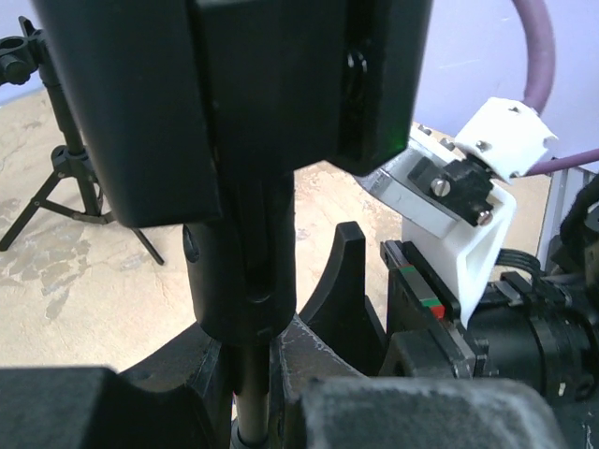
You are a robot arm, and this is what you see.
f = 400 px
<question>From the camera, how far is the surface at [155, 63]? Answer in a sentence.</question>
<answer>Looking through the camera, the surface at [155, 63] is about 48 millimeters away.</answer>
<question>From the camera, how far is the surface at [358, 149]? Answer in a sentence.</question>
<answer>Looking through the camera, the surface at [358, 149] is about 66 millimeters away.</answer>
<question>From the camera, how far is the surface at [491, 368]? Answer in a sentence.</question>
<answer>Looking through the camera, the surface at [491, 368] is about 156 millimeters away.</answer>
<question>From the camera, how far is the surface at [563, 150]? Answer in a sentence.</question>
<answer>Looking through the camera, the surface at [563, 150] is about 634 millimeters away.</answer>
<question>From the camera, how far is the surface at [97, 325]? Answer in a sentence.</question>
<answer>Looking through the camera, the surface at [97, 325] is about 338 millimeters away.</answer>
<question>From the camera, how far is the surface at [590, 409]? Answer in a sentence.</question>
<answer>Looking through the camera, the surface at [590, 409] is about 354 millimeters away.</answer>
